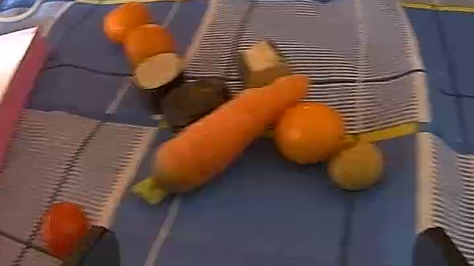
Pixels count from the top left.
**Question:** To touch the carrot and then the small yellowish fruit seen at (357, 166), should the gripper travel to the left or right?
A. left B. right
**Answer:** B

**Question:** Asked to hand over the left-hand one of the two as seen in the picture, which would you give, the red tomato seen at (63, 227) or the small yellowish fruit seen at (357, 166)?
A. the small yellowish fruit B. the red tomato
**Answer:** B

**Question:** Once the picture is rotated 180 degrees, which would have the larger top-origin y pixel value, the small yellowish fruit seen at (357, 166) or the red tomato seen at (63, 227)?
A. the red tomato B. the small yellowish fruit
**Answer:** B

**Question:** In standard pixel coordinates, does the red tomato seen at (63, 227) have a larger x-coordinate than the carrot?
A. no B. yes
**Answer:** A

